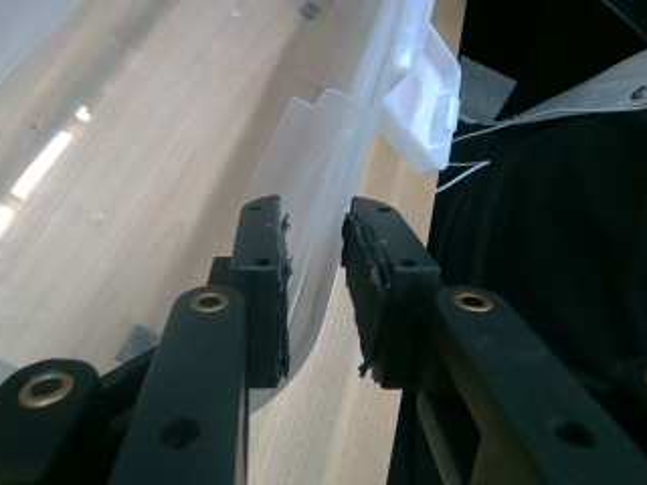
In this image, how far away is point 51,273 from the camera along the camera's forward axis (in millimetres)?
163

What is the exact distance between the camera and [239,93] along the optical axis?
24.2 centimetres

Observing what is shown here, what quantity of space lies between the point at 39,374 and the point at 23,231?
0.14 meters

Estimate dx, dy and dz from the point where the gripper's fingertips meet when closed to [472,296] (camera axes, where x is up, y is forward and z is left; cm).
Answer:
(-0.2, -3.4, -2.6)

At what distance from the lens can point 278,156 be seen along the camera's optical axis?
22.7cm

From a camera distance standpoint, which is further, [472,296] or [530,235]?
[530,235]

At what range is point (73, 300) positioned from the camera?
163mm

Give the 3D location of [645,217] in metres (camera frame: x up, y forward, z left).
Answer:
(0.013, 0.237, -0.164)

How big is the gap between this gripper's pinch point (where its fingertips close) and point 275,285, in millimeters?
31

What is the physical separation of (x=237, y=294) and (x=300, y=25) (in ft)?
0.85

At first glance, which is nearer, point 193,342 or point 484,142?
point 193,342

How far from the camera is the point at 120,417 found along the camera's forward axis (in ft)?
0.21

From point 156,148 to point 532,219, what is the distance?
220mm

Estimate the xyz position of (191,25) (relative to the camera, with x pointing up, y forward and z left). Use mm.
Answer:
(127, 249, 77)

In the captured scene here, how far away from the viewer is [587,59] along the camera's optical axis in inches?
17.61

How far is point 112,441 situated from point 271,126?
0.20m

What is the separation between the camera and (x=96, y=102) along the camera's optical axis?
0.666ft

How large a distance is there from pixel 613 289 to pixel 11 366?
10.54 inches

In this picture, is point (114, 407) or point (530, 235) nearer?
point (114, 407)

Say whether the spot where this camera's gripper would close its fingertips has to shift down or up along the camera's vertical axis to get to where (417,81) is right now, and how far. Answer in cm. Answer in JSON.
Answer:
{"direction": "up", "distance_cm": 7.7}

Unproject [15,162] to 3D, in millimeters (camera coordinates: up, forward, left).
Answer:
(34, 175, 131)

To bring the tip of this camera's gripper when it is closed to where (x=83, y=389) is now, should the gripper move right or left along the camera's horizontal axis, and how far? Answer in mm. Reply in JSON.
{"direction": "left", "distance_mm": 31}

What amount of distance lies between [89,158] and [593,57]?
46.5cm

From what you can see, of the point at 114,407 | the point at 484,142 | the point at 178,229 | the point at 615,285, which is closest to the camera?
the point at 114,407

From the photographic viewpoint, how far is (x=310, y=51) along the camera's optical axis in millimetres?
280

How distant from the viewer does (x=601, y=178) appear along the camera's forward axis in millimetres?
266

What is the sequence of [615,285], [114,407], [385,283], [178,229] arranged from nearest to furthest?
[114,407]
[385,283]
[178,229]
[615,285]
